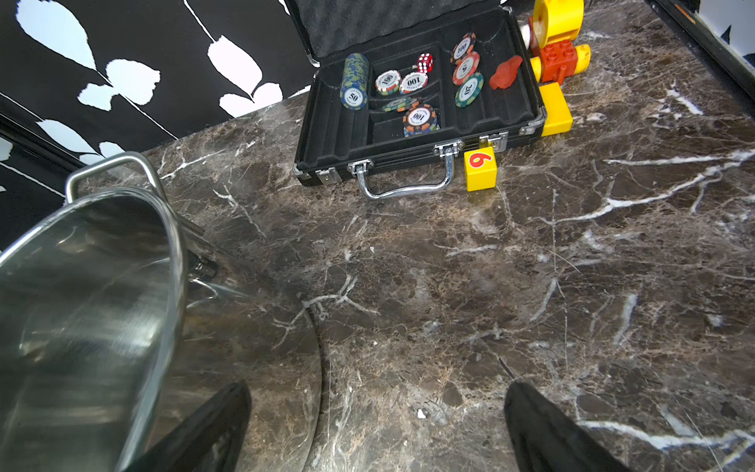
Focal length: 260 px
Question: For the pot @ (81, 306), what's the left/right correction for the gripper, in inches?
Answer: 10.6 inches to the left.

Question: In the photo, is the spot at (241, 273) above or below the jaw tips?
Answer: The spot at (241, 273) appears above the jaw tips in the photo.

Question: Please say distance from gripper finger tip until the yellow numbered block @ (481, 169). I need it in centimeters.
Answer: Looks like 22.2 centimeters.

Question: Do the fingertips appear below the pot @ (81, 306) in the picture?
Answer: Yes.

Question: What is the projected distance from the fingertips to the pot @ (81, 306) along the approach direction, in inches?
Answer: 5.0 inches along the approach axis.

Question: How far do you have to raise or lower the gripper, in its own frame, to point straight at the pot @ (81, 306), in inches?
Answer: Shift 2.7 inches down.

